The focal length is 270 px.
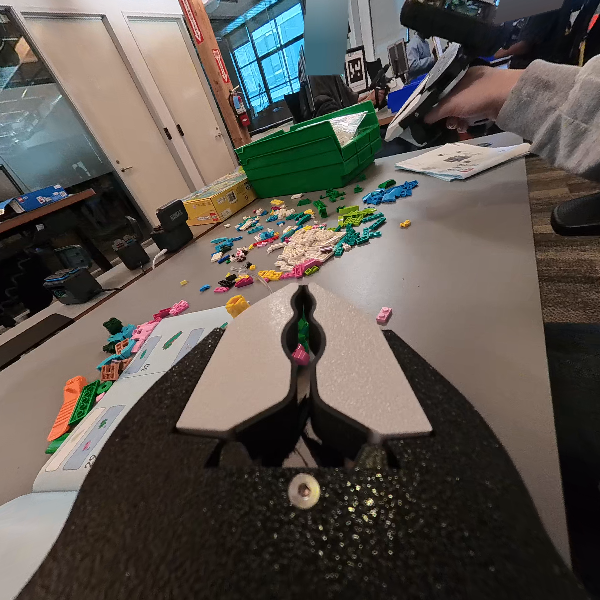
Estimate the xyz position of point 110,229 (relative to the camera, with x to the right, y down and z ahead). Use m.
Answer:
(-2.518, -0.923, 3.605)

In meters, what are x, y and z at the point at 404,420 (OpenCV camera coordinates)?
(0.026, 0.030, 0.065)

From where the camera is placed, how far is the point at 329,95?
1762mm

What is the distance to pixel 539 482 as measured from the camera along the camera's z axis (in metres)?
0.12

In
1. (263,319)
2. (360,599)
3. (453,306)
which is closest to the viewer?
(360,599)

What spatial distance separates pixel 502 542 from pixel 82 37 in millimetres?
5063

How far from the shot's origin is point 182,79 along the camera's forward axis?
13.783 feet

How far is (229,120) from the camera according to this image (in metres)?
3.38

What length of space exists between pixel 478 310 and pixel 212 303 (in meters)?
0.29

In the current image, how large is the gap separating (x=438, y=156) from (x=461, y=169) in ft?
0.36

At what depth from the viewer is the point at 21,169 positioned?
2.85m

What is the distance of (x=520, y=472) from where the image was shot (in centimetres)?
12.4

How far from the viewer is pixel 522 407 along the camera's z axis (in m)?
0.15

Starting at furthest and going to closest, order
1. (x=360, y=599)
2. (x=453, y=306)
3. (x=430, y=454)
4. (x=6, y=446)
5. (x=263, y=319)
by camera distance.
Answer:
(x=6, y=446) > (x=453, y=306) > (x=263, y=319) > (x=430, y=454) > (x=360, y=599)

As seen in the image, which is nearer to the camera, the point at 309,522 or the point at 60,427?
the point at 309,522

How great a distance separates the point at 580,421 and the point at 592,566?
0.11 m

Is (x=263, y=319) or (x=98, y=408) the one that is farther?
(x=98, y=408)

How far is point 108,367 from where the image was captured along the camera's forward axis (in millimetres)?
283

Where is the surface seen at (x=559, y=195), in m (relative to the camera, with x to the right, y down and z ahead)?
(1.582, -0.629, 1.633)

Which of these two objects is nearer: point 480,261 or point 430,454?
point 430,454

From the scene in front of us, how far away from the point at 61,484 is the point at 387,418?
0.25 metres

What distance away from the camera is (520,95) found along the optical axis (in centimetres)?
30.9

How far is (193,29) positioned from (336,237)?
3982 mm
